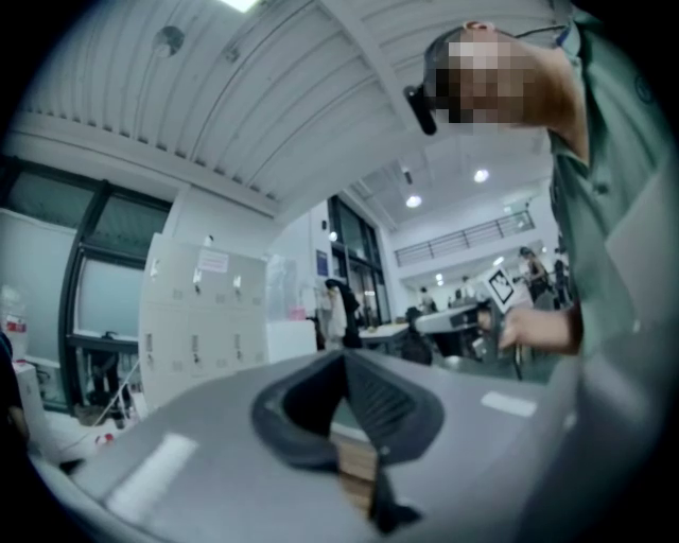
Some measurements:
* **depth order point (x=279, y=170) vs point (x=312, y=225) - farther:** point (x=312, y=225)
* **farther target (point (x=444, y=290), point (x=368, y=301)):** point (x=444, y=290)
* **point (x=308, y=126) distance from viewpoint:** 111 cm
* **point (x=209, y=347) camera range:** 80 cm
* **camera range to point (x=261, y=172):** 151 cm
